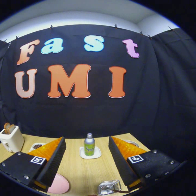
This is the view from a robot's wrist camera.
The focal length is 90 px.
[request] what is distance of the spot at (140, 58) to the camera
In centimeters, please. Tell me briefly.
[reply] The spot at (140, 58) appears at a camera distance of 70.4 centimeters.
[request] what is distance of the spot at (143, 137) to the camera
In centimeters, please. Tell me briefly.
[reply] The spot at (143, 137) appears at a camera distance of 85.5 centimeters.
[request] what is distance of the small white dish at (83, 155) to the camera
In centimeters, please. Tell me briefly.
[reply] The small white dish at (83, 155) appears at a camera distance of 43.6 centimeters.
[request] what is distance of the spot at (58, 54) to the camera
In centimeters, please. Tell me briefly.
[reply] The spot at (58, 54) appears at a camera distance of 59.2 centimeters.
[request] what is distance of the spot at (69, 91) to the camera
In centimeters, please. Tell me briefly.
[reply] The spot at (69, 91) appears at a camera distance of 65.9 centimeters.
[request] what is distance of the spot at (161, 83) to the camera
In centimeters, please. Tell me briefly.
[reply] The spot at (161, 83) appears at a camera distance of 76.3 centimeters.
